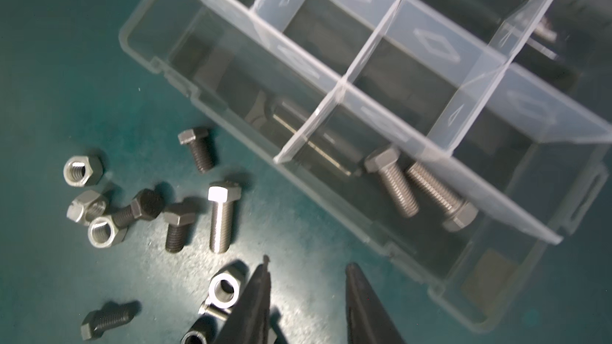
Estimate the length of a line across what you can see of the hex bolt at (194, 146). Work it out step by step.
True span ≈ 3.3 cm
Opposite edges: (192, 128), (199, 171)
Apparent span = √((199 − 192)² + (171 − 128)²) = 44 px
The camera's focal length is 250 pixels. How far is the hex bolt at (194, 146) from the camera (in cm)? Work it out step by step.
Distance from the camera = focal length × true span / apparent span = 250 × 3.3 / 44 = 18.8 cm
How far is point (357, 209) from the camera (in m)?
0.20
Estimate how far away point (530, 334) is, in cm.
18.4
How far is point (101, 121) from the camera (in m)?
0.23
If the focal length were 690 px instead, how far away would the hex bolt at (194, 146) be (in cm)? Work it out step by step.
Distance from the camera = focal length × true span / apparent span = 690 × 3.3 / 44 = 51.8 cm
